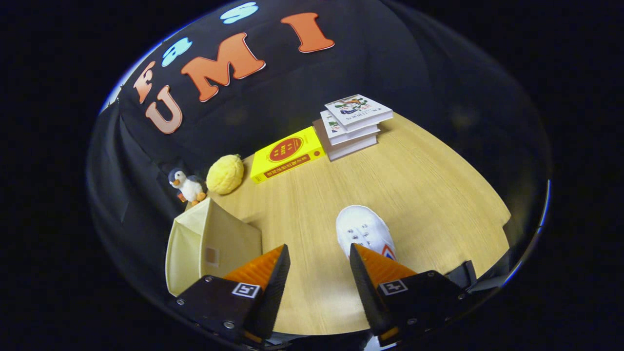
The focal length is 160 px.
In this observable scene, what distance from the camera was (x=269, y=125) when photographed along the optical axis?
69.1cm

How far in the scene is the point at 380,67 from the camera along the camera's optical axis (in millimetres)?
505

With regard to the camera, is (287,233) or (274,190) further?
(274,190)

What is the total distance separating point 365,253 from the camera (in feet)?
0.392

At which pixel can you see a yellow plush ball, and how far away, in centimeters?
[225,173], 50.0 centimeters

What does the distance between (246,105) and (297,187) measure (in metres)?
0.523

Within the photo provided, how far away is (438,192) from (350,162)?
0.251 meters

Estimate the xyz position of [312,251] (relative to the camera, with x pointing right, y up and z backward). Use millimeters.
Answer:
(-10, -156, -287)

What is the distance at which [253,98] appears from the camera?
22.87 inches

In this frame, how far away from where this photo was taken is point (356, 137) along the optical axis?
1.402ft

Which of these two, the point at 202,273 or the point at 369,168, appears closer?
the point at 202,273

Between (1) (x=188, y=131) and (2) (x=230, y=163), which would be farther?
(1) (x=188, y=131)

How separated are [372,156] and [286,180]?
0.866ft

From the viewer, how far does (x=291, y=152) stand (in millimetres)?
507

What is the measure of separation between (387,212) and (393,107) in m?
0.677

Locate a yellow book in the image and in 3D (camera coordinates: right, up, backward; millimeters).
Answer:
(287, 153), at (-99, 106, -508)

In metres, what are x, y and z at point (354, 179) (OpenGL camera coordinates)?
(0.090, 0.007, -0.388)

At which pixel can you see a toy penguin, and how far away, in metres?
(186, 185), 0.554 metres

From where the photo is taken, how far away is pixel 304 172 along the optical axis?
1.549 ft

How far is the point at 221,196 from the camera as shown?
1.831ft
